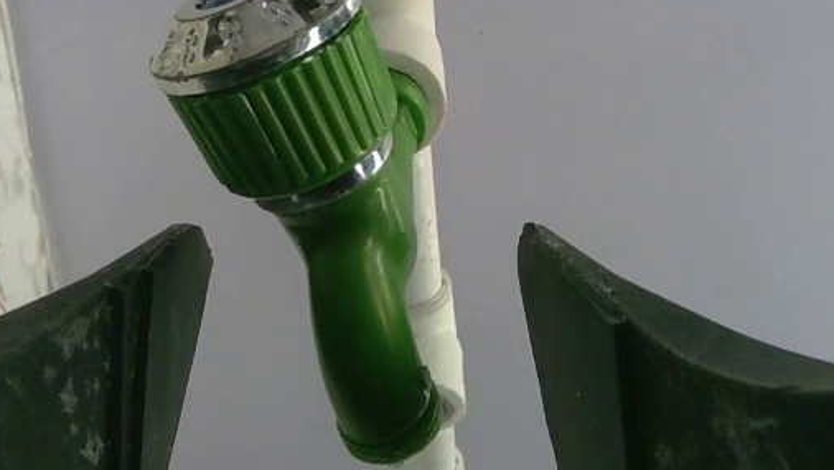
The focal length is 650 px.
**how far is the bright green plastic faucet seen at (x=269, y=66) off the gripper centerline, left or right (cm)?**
left by 1.1

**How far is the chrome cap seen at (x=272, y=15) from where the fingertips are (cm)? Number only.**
6.4

